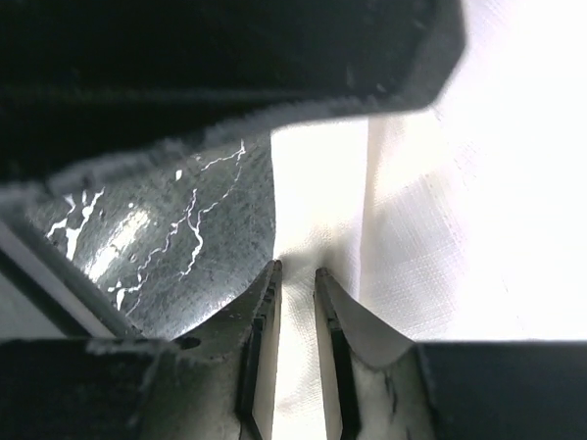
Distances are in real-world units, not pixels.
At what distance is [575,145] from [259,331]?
0.352 feet

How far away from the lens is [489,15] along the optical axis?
0.360 feet

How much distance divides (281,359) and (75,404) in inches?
5.33

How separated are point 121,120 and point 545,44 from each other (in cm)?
12.0

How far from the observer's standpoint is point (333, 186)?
0.133m

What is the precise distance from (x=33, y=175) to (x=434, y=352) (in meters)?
0.038

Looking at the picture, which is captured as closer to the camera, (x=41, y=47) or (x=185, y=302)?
(x=41, y=47)

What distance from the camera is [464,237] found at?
127 millimetres

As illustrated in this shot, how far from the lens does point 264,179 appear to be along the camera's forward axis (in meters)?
0.148

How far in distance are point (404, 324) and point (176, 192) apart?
105 millimetres

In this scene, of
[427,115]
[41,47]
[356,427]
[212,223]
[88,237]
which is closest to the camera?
[41,47]

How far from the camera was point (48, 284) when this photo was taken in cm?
20.8

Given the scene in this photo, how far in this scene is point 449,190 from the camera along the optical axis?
0.124 meters

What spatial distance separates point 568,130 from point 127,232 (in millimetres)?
173

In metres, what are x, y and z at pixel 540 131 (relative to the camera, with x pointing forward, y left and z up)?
(0.113, -0.074, 0.026)

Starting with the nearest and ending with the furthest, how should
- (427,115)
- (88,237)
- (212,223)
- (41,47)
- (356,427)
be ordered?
(41,47) < (356,427) < (427,115) < (212,223) < (88,237)

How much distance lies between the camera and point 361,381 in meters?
0.044

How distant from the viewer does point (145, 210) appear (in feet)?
0.554

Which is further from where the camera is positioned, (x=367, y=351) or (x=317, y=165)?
(x=317, y=165)

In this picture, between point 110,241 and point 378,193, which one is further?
point 110,241

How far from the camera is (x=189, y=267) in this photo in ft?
0.566

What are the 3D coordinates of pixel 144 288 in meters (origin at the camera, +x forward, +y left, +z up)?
(0.184, 0.071, -0.033)

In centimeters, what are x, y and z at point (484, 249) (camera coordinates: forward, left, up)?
(12.7, -6.4, -1.0)
